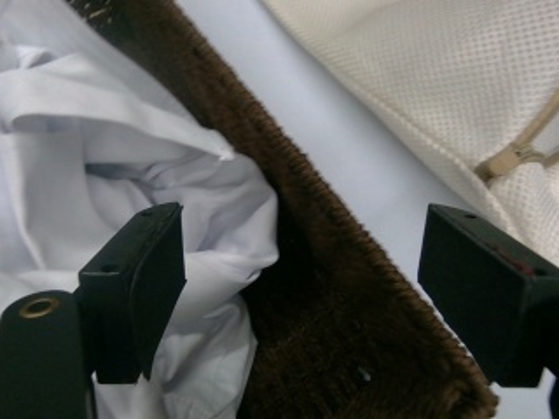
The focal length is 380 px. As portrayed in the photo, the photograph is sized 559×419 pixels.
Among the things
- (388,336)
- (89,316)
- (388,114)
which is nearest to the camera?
(89,316)

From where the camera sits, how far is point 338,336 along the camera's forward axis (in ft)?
0.777

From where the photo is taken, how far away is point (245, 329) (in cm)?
22.1

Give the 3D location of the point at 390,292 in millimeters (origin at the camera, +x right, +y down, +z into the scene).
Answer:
(52, 39, 182)

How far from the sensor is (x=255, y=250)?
0.195 metres

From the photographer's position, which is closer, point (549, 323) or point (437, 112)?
point (549, 323)

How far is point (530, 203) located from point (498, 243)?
213 mm

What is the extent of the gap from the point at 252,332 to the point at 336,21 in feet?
0.845

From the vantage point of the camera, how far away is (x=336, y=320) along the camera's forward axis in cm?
24.0

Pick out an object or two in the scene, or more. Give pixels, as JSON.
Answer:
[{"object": "white garment", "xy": [9, 175]}]

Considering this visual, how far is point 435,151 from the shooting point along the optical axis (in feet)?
0.885

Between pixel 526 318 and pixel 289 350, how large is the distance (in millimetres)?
183

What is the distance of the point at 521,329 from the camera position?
0.228ft

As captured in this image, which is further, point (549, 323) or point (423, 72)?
point (423, 72)

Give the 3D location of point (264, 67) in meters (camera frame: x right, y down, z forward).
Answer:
(-0.013, -0.118, 0.314)

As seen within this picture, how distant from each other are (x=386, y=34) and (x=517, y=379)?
282 millimetres

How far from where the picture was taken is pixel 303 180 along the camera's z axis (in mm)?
193

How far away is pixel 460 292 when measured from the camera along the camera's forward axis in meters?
0.087
